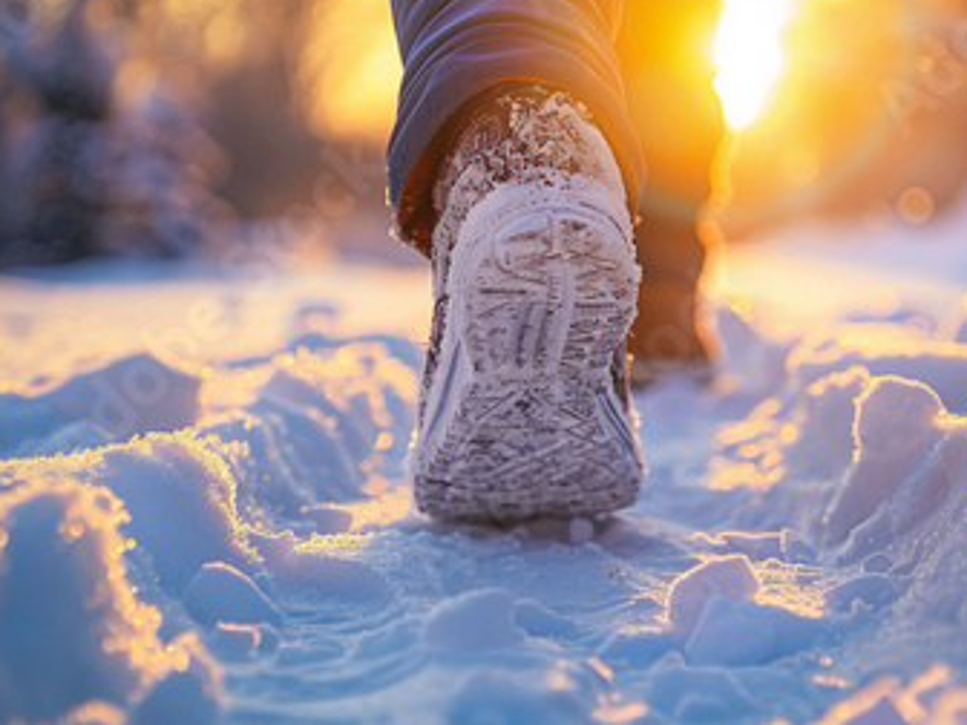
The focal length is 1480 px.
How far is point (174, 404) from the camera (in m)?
0.953
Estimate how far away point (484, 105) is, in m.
0.739
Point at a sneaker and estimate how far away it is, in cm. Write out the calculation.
Position in the image: (530, 326)
Edges: (519, 516), (536, 90)
Size in pixels = sqrt((536 - 519)**2 + (516 - 90)**2) = 426 px
True size ~ 21.0 cm
Distance = focal length * true size / size in pixels = 1480 * 21.0 / 426 = 73.0 cm
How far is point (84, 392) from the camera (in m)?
0.961
